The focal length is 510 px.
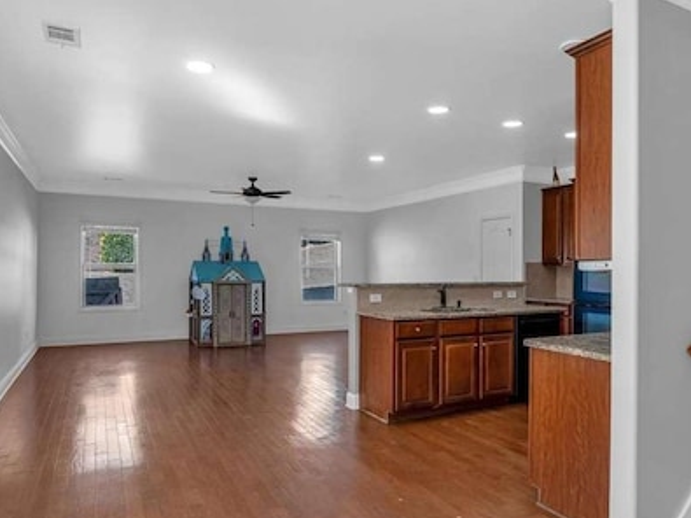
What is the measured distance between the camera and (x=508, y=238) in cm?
709

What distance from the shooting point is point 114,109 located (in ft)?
15.1

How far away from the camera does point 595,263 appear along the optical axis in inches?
98.1

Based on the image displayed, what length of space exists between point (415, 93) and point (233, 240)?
613 centimetres

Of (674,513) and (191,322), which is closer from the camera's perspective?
(674,513)

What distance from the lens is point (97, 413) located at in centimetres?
448

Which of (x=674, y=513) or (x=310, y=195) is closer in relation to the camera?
(x=674, y=513)

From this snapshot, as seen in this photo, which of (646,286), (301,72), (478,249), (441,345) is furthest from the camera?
(478,249)

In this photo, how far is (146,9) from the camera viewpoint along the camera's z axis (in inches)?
112

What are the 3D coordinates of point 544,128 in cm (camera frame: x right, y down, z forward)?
(203, -132, 521)

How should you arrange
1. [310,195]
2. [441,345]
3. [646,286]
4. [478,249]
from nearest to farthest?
[646,286], [441,345], [478,249], [310,195]

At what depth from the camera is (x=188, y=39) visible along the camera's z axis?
10.5ft

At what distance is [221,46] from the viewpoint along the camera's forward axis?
3.31m

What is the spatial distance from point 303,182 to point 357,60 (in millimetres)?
4963

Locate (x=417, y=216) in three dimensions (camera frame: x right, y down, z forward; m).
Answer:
(1.29, -0.76, 9.17)

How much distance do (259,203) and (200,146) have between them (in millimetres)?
3788

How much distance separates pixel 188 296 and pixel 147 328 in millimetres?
865

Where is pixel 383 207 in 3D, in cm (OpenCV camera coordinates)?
(77, -101, 1021)

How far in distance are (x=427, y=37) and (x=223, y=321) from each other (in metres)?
6.42

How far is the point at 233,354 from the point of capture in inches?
305

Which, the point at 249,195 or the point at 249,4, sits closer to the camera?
the point at 249,4

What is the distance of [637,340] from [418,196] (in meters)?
7.11

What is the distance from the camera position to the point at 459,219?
8.12 m
